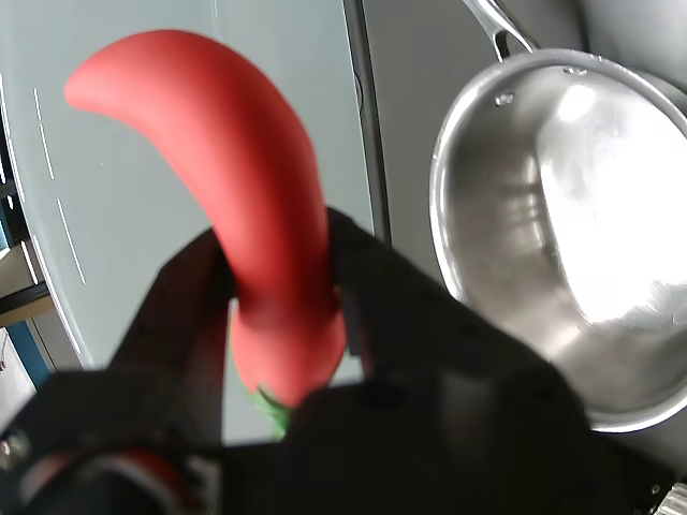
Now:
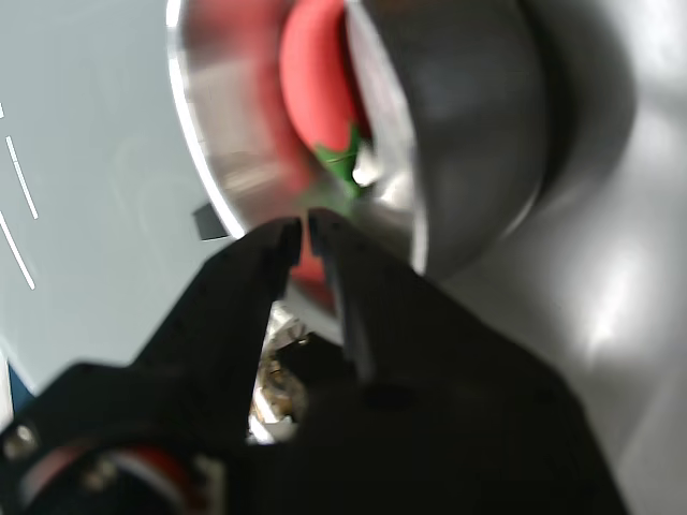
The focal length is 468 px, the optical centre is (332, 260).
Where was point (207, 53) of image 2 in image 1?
[464, 174]
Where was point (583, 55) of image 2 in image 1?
out of view
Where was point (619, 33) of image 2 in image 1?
out of view
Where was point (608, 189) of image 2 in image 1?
out of view
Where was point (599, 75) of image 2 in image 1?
out of view
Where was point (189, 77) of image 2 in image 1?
[448, 196]
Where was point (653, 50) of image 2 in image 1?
out of view
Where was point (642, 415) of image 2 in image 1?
out of view
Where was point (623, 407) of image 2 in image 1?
out of view
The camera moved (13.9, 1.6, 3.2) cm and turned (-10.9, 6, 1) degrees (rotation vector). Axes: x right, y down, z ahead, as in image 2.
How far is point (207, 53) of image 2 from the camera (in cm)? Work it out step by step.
In image 1: (464, 174)
Lens distortion: too large to triangulate
Depth ≈ 26.9 cm
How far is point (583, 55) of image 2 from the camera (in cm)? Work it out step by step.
In image 1: out of view, so can't triangulate
Depth ≈ 14.4 cm
